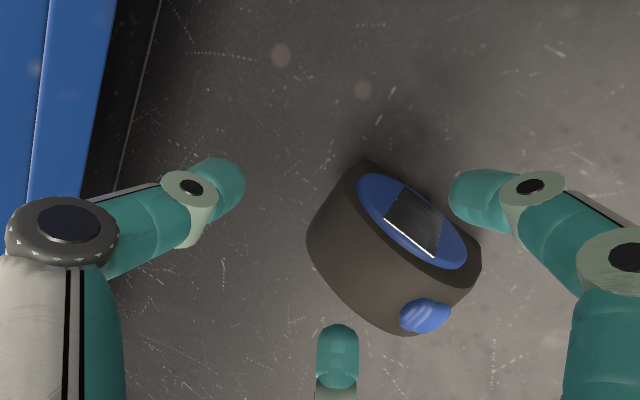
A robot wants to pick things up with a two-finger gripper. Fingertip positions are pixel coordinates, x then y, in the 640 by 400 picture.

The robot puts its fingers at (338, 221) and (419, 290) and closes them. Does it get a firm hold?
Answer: No

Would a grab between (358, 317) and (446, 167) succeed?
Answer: Yes

